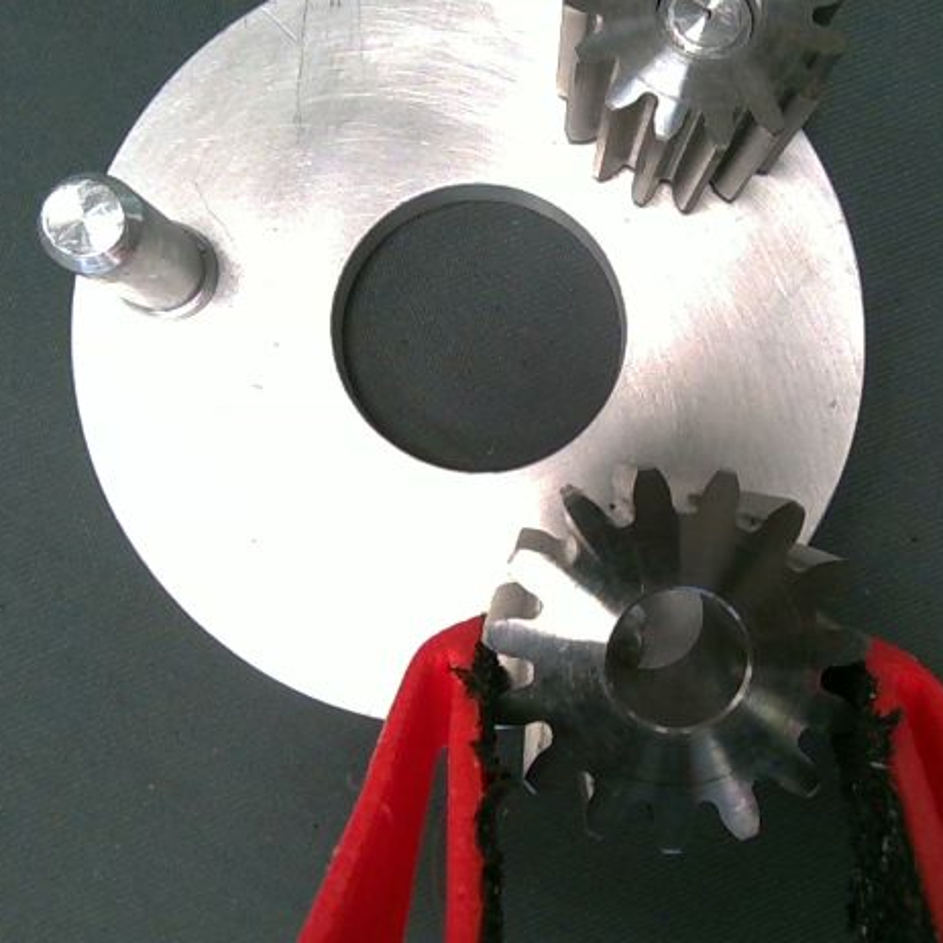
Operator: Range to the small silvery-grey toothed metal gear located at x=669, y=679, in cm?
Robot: I'd say 8.3 cm.
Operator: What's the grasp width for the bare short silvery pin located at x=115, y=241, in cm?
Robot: Something like 1.3 cm.
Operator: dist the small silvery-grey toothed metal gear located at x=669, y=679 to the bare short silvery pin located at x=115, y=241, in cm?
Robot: ~9.3 cm
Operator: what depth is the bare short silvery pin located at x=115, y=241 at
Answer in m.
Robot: Roughly 0.107 m from the viewpoint.
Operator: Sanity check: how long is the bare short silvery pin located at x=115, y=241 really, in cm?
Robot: Best guess, 2.6 cm.
